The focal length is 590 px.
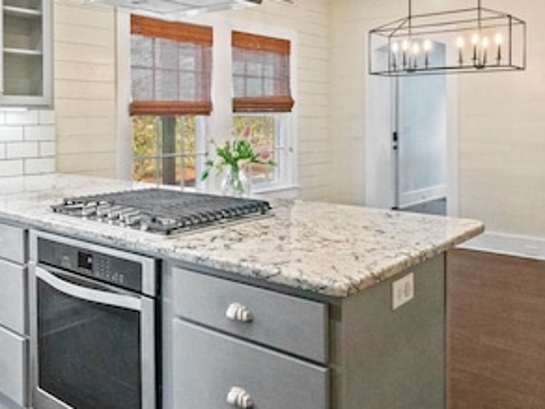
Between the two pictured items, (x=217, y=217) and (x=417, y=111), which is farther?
(x=417, y=111)

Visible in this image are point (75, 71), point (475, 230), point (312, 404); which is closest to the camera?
point (312, 404)

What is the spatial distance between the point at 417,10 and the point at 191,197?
4.08m

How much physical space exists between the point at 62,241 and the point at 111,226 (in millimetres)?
259

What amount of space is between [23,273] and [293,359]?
1443 mm

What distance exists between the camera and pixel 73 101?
4.09 meters

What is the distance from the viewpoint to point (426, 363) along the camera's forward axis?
1877 millimetres

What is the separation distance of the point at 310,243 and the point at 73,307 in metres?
0.98

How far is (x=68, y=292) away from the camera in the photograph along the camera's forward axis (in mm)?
2245

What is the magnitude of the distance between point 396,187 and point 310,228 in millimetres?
5013

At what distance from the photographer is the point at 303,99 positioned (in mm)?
6255

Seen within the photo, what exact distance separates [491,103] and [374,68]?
143cm

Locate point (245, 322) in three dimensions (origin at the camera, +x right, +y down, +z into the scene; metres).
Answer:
(-0.07, 0.31, 1.64)

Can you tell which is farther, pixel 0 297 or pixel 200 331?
pixel 0 297

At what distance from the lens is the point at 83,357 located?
2236mm

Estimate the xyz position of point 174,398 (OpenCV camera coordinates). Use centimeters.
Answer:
(-29, 58, 188)

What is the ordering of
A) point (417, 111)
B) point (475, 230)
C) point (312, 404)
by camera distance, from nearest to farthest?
point (312, 404)
point (475, 230)
point (417, 111)

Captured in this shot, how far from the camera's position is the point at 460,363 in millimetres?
3213

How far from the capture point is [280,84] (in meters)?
5.93

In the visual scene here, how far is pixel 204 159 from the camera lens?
5213mm

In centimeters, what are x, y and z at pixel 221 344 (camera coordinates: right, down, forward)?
(-14, 39, 172)

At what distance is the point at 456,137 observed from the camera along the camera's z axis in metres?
5.69

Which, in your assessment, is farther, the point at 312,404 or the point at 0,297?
the point at 0,297
